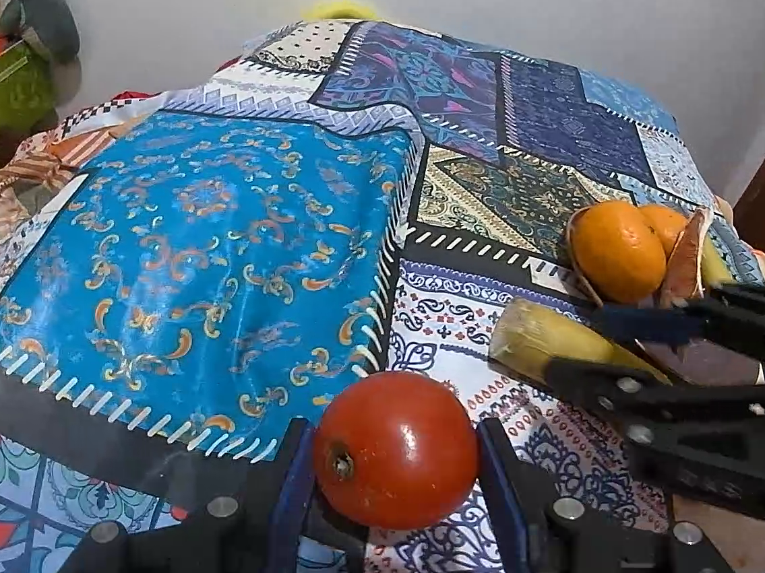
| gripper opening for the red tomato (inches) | 1.7 |
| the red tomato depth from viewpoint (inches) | 3.8 |
